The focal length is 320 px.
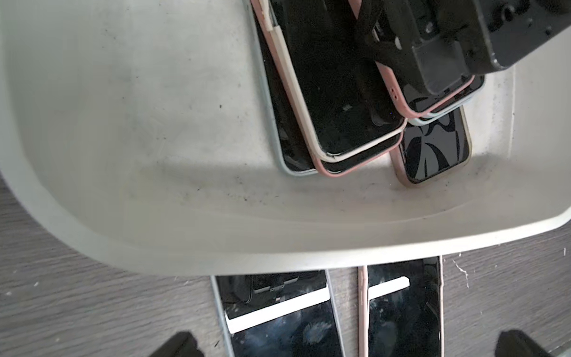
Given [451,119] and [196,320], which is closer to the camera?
[196,320]

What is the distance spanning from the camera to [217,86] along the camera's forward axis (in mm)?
210

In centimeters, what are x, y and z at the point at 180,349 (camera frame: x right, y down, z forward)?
(-3.0, 4.7, 10.1)

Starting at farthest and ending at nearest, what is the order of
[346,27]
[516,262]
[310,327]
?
[516,262] > [310,327] > [346,27]

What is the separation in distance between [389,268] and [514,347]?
0.169 meters

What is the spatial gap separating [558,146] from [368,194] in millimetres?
159

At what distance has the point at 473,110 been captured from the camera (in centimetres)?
26.0

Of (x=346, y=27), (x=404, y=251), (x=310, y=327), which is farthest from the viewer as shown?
(x=310, y=327)

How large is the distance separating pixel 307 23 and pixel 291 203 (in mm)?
107

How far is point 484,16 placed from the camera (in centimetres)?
9.6

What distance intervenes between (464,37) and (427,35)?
0.014 metres

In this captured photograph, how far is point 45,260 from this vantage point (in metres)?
0.192

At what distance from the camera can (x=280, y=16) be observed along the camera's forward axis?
0.188 metres

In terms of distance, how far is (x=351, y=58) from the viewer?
0.198 metres

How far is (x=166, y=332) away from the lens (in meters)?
0.207

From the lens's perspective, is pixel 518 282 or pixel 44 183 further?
pixel 518 282

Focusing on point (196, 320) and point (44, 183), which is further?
point (196, 320)

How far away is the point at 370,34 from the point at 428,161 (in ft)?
0.385

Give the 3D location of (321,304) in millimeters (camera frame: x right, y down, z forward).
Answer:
(28, 85, 228)

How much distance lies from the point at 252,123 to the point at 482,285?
247mm

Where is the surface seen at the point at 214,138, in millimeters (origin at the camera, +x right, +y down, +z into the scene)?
(-42, -24, 210)

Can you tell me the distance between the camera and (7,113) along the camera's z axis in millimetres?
120

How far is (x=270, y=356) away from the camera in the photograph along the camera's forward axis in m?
0.220
